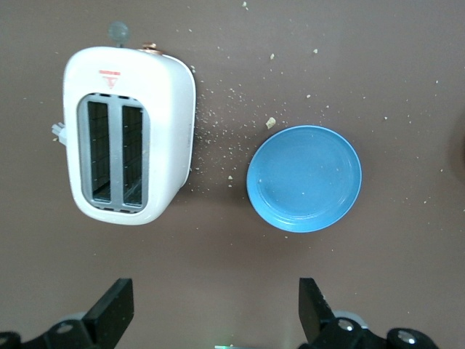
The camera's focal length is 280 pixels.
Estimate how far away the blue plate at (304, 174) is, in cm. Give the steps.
Real span ~ 19.7 cm
Edge pixels: (247, 179), (361, 179)
Span in the image = 361 - 247 = 114 px
Depth = focal length * real span / span in the image = 280 * 19.7 / 114 = 48.4 cm
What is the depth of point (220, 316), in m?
0.629
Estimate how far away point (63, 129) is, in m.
0.474
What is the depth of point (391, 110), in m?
0.466
